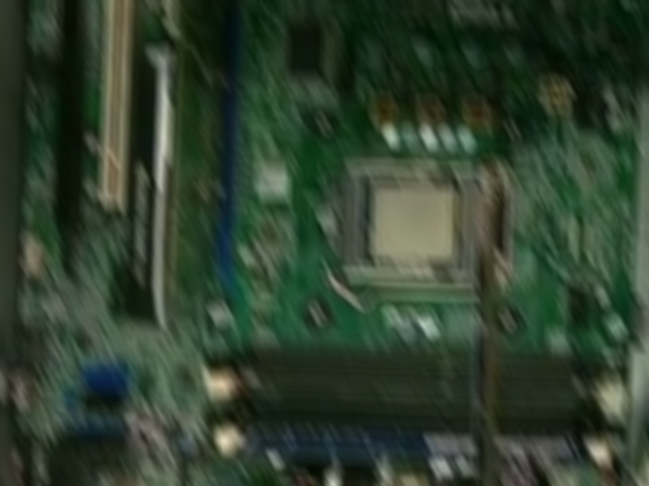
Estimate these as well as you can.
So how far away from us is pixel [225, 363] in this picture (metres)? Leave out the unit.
0.356
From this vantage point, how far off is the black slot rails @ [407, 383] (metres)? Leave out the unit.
0.361
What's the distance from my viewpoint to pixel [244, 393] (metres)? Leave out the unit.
0.363
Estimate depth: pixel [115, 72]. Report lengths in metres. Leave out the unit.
0.355
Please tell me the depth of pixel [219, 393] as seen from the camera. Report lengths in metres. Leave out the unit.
0.354
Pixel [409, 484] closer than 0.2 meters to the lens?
no
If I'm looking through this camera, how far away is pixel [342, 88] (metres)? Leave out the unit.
0.357
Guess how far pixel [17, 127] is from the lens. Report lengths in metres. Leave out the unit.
0.371
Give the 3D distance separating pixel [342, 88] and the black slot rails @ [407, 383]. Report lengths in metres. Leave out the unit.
0.119
